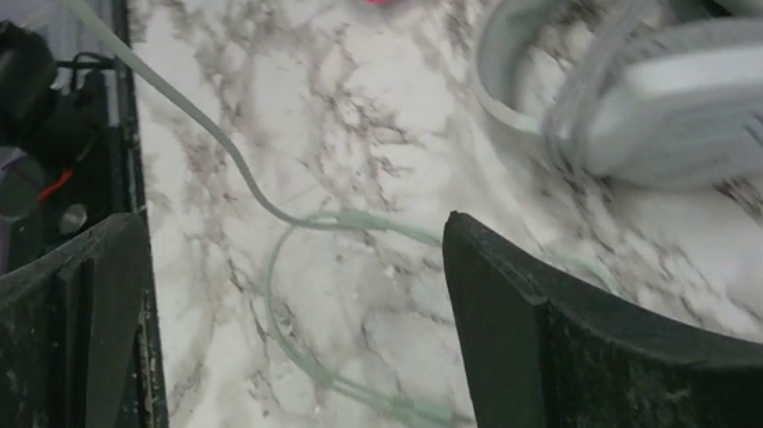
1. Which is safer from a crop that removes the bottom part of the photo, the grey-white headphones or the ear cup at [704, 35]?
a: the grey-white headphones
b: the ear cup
b
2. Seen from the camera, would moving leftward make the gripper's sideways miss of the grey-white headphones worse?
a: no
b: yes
b
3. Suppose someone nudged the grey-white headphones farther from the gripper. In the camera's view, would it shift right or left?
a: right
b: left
a
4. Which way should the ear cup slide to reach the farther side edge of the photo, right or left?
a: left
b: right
a
